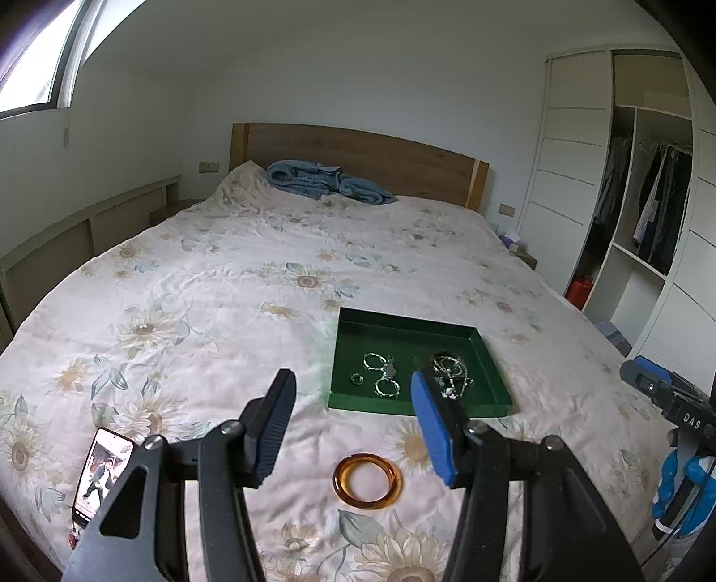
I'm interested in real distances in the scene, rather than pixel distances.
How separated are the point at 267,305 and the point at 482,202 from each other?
1997 mm

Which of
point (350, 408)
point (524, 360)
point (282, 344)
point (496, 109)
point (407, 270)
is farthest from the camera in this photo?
point (496, 109)

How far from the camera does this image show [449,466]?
0.065 m

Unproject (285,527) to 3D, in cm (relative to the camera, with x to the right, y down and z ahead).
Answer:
(-7.4, 24.1, 21.3)

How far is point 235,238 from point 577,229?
6.547ft

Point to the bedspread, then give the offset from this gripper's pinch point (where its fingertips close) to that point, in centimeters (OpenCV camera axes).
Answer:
(202, 287), offset (-35.3, -6.8, 43.7)

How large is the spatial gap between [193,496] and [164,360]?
234 millimetres

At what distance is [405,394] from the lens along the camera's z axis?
411 mm

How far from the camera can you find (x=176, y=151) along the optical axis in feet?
4.889

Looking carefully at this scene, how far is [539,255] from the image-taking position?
179.3cm

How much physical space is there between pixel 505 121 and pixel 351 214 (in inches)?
60.35

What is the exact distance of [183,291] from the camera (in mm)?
541

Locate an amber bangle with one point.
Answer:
[367, 481]

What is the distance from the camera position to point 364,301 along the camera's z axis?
63.9cm

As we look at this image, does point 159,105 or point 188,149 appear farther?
point 188,149

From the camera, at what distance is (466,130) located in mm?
1620

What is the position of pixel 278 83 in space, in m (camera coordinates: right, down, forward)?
(-0.525, -1.490, 1.395)

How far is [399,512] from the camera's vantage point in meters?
0.244

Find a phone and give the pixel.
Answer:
[103,477]

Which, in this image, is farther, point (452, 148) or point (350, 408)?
point (452, 148)

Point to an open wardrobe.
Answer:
(649, 202)
